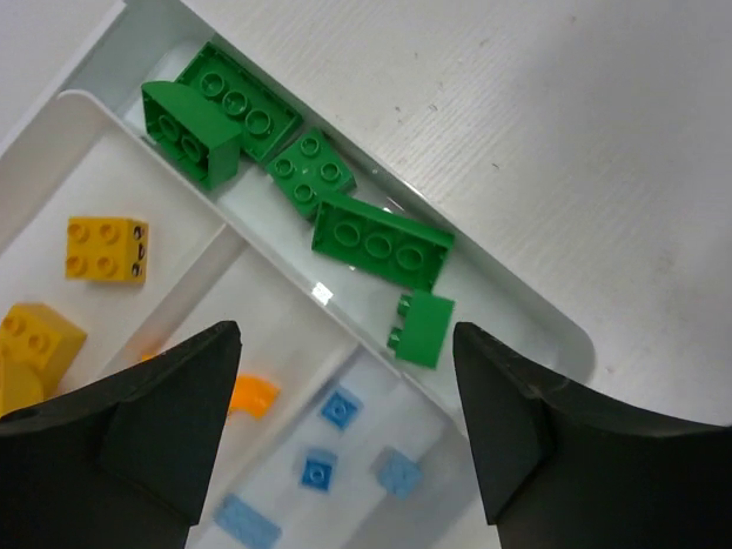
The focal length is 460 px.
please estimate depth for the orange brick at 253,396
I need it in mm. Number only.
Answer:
225
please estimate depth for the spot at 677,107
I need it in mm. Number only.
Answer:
230
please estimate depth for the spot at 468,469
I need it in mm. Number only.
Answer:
223
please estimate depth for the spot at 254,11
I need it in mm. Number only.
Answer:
251
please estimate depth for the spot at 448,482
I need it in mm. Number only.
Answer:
223
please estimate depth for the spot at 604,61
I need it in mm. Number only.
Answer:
234
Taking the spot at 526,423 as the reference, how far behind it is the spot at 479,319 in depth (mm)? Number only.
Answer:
143
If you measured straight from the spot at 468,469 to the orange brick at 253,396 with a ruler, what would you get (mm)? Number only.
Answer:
111
